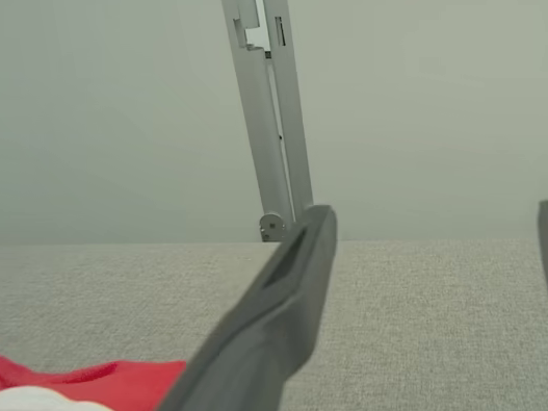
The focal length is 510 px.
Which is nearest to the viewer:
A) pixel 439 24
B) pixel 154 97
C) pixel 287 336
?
pixel 287 336

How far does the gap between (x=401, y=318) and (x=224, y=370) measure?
25.5 centimetres

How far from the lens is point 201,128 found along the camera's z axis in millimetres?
724

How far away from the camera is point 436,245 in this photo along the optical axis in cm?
39.1

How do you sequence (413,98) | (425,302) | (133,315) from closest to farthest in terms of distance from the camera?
1. (425,302)
2. (133,315)
3. (413,98)

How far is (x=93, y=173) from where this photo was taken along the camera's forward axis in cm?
80.3

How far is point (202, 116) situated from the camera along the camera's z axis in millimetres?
716

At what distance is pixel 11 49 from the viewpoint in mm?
745

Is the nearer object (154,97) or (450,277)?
(450,277)

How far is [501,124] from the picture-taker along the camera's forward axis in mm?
612

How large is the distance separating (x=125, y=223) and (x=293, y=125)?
0.978 ft

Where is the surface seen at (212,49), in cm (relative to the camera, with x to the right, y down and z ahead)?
(-7.4, -19.3, 66.9)

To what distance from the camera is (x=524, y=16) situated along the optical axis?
1.789 ft

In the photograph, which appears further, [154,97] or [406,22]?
[154,97]

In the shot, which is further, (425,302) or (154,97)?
(154,97)

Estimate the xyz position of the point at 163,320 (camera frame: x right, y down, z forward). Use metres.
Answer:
(-0.066, 0.072, 0.355)

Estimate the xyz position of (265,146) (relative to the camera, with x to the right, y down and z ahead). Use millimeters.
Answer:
(-10, -79, 715)

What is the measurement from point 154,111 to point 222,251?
35.4 centimetres

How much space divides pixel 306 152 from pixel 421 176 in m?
0.161

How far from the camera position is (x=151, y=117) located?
0.737m

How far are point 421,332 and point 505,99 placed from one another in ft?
1.364

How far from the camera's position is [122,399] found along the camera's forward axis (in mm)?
222

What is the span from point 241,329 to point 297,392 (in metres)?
0.209
